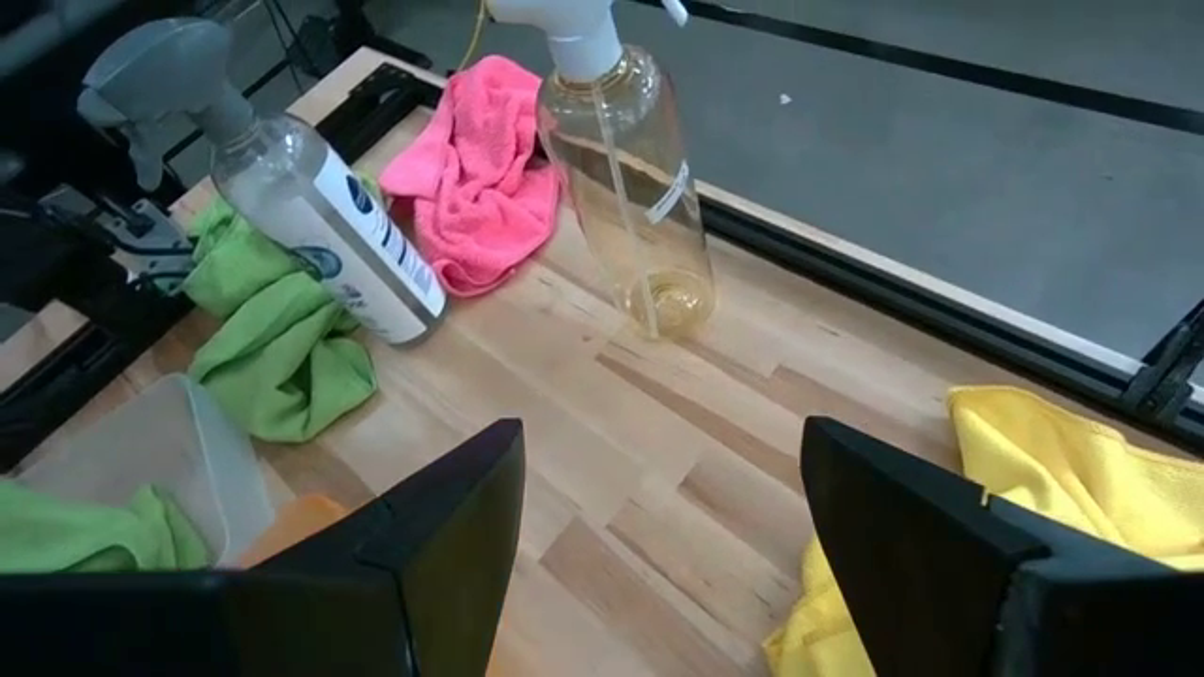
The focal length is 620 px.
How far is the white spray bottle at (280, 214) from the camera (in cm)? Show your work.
Actual size ≈ 26.4 cm
Edge pixels: (121, 39), (399, 345)
Size in the image = sqrt((399 - 121)^2 + (345 - 39)^2) = 413 px
Distance = focal length * actual size / size in the image = 620 * 26.4 / 413 = 39.6 cm
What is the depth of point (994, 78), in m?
1.689
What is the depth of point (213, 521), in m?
0.468
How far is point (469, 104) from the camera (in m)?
0.620
